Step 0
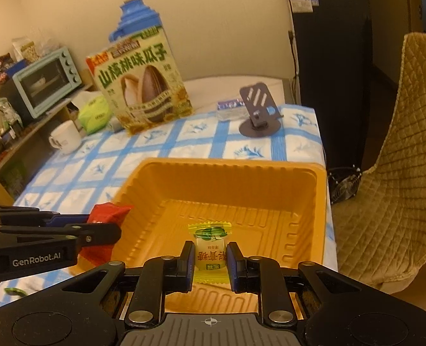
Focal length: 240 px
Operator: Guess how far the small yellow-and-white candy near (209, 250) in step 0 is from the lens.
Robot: About 13.4 cm from the camera.
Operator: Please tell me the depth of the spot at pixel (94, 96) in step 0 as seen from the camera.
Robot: The depth is 71.7 cm.
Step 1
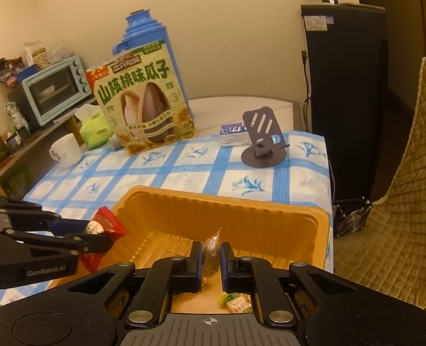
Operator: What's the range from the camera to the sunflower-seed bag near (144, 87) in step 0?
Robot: Roughly 54.4 cm.
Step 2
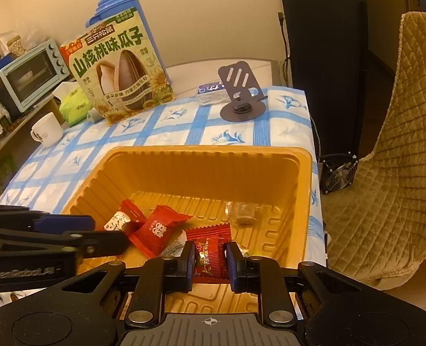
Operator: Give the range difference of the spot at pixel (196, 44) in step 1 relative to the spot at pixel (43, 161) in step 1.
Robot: About -26.0 cm.
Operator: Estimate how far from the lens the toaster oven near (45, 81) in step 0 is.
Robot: Approximately 109.8 cm.
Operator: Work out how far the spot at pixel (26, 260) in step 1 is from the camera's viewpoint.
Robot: Depth: 11.2 cm.
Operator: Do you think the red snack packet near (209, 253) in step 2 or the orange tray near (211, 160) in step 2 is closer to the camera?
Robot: The red snack packet is in front.
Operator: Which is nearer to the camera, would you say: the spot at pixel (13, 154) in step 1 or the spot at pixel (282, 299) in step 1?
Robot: Going with the spot at pixel (282, 299) in step 1.
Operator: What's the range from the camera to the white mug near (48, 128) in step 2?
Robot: It's roughly 58.1 cm from the lens.
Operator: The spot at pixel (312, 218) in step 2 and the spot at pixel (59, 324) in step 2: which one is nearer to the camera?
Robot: The spot at pixel (59, 324) in step 2 is closest.
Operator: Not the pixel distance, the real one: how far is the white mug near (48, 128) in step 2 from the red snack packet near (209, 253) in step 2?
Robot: About 68.5 cm apart.
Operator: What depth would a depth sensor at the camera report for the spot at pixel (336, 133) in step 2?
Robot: Close to 87.6 cm.
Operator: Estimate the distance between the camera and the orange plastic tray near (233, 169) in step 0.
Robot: 31.6 cm or so.
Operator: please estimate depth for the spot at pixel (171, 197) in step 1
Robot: Looks like 31.1 cm.
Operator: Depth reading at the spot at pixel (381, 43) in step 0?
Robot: About 200.2 cm.
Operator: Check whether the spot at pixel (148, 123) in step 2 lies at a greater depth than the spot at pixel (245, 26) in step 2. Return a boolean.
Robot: false
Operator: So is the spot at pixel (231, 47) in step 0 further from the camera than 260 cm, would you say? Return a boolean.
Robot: false
